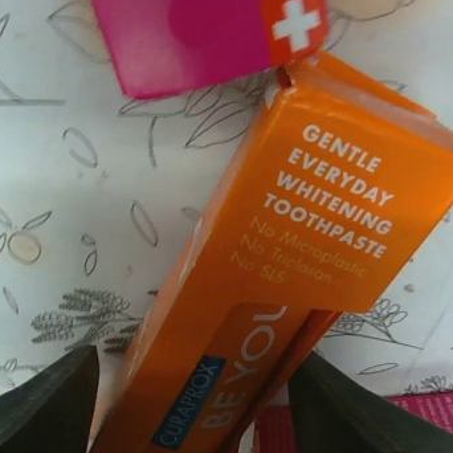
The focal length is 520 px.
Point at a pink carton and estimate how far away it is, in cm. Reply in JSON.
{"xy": [186, 29], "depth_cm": 7.9}
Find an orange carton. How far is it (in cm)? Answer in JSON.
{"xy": [345, 172], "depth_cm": 7.8}
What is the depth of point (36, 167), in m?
0.132
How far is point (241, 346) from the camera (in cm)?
10.9
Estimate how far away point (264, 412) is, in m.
0.160
